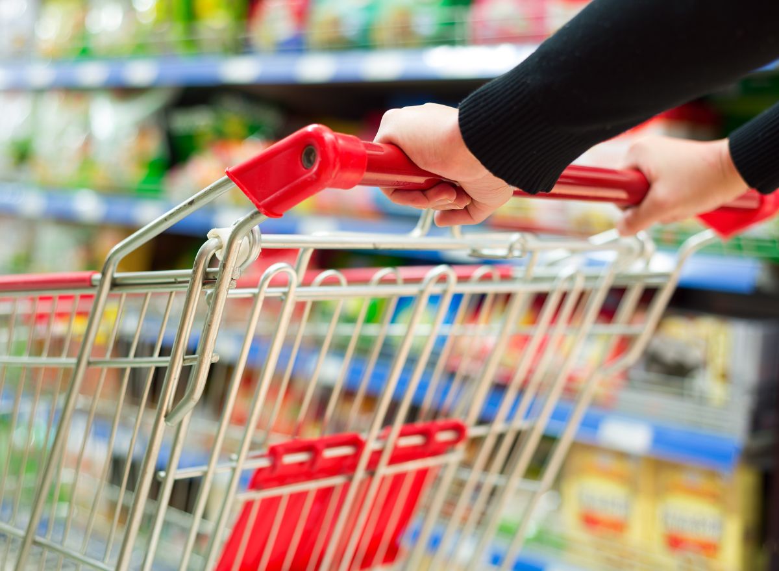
[request] Can you estimate how wide the yellow product box at (607,497) actually is? Give it in meters.
[reply] 0.17
[request] Can you estimate how wide the red plastic handle end cap at (299,168) actually is? Give it in meters.
[reply] 0.06
[request] What does the shelf price tag at (626,434) measure lengthwise? Give it in meters.
[reply] 0.10
[request] What's the distance to the yellow product box at (607,497) from the camera position? Give it in meters.
[reply] 2.26
